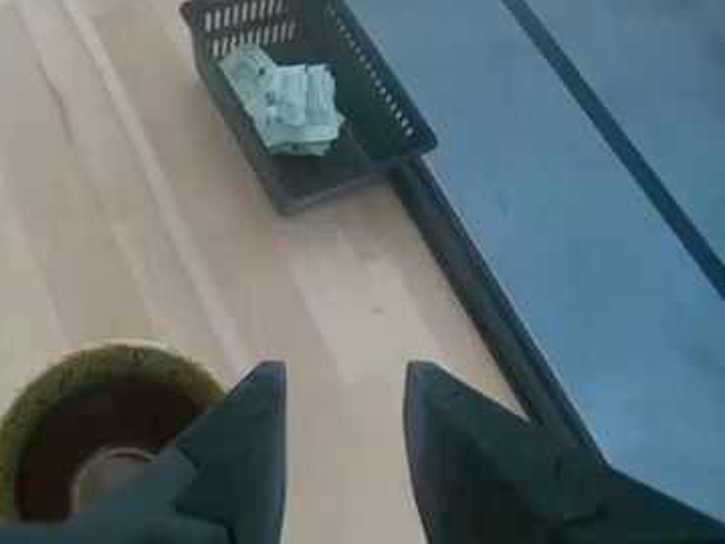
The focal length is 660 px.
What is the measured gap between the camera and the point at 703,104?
208.4 cm

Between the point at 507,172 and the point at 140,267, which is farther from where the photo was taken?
the point at 507,172

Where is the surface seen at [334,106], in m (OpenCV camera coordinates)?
(-0.021, -0.112, 0.445)

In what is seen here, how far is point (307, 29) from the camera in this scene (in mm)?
478

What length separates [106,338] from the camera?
357 mm

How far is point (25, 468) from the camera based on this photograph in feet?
0.808

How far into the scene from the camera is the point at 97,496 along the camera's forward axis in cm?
31.6

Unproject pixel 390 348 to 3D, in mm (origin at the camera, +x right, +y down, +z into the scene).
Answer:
(16, 48, 416)

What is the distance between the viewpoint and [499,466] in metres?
0.073

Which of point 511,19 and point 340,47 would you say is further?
point 511,19

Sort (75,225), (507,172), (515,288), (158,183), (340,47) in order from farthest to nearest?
(507,172), (515,288), (340,47), (158,183), (75,225)

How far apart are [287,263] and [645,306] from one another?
1445mm

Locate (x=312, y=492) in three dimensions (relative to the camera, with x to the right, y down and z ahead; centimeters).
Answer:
(-2.9, 12.3, 36.2)

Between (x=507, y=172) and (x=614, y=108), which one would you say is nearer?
(x=507, y=172)

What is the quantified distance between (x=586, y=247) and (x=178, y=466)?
171.3 cm

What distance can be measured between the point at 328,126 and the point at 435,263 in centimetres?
11.7

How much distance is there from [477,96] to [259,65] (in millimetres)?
1430

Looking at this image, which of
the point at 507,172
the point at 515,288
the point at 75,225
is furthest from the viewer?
the point at 507,172

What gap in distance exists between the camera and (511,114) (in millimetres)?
1806

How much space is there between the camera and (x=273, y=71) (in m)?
0.445

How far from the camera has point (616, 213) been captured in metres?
1.774

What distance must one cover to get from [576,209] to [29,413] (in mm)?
1645

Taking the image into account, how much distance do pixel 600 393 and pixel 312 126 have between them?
1.256 m
